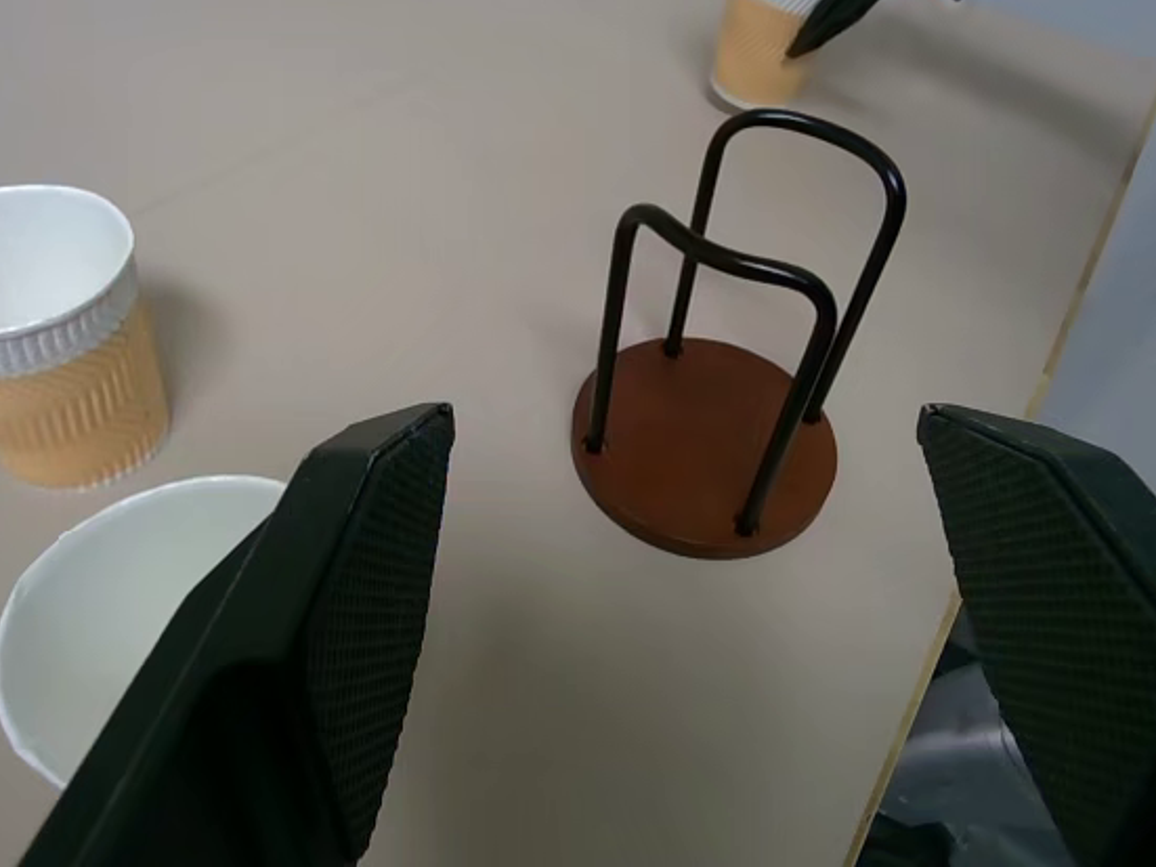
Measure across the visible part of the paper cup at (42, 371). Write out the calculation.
Real span ~ 9.4 cm
Endpoints: (6, 189), (65, 486)
Apparent span = sqrt((65 - 6)**2 + (486 - 189)**2) = 303 px
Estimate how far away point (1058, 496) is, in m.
0.074
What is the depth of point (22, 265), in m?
0.257
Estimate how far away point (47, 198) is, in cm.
25.3
